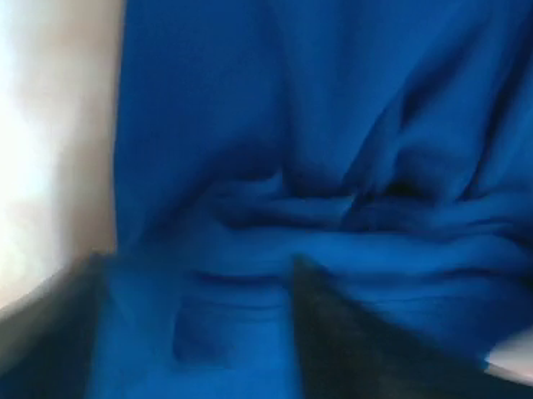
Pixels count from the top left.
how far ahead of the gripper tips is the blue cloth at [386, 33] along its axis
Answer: ~79 mm.
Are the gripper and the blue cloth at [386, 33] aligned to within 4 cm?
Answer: No.
